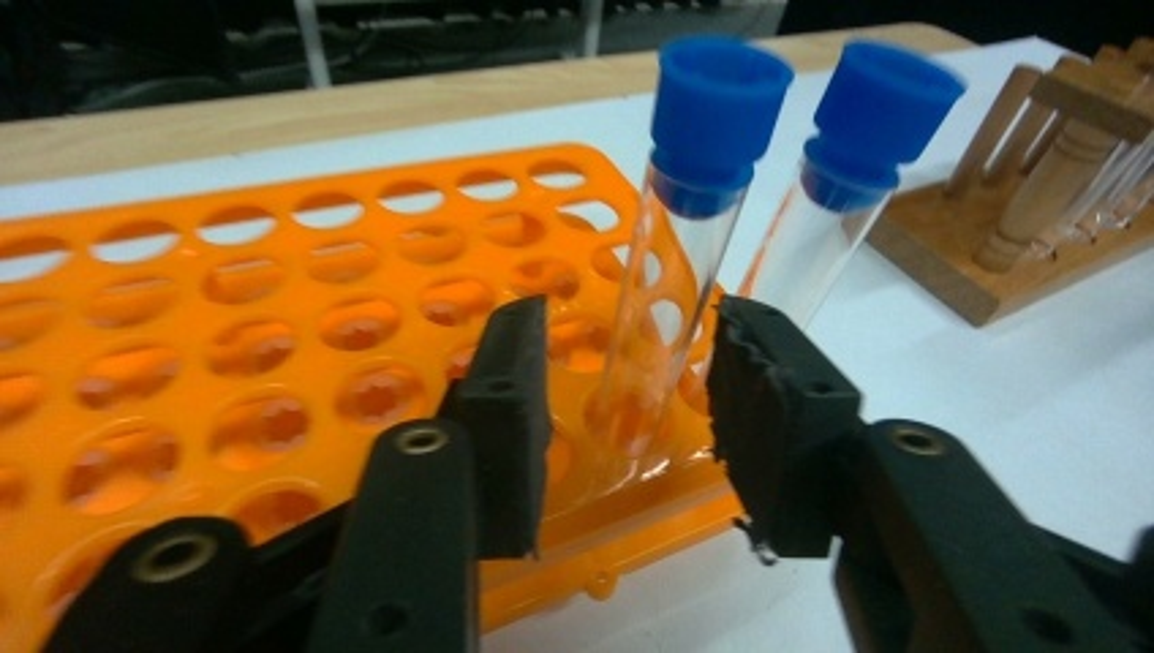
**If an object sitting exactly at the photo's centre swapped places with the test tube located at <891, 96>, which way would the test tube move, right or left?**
left

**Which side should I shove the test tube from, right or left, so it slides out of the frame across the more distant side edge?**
right

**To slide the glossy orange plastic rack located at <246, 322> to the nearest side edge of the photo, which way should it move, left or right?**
left

